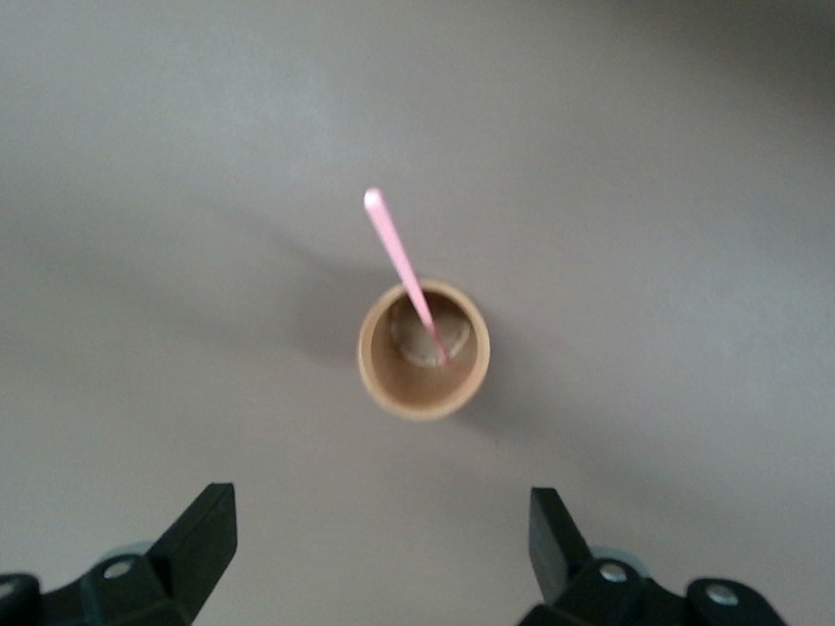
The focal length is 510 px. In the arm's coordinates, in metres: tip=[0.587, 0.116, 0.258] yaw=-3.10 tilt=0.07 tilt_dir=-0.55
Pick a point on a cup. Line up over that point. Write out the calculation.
Cup: pixel (407, 378)
Spot straight below the gripper: (422, 363)
Error right in the image ≈ -0.010 m
Error up in the image ≈ -0.005 m
Image right, in the arm's axes = (cos(yaw), sin(yaw)) = (cos(-3.10), sin(-3.10)) = (-0.999, -0.042)
Image up, in the arm's axes = (-sin(yaw), cos(yaw)) = (0.042, -0.999)
Move = error right × image right + error up × image up = -0.010 × (-0.999, -0.042) + (-0.005) × (0.042, -0.999) = (0.010, 0.005) m
Goal = tip + move = (0.587, 0.116) + (0.010, 0.005) = (0.597, 0.121) m
Length of the move = √(0.010² + 0.005²) = 0.011 m
Lined up to begin with (within 0.02 m)? 0.011 < 0.02, so yes
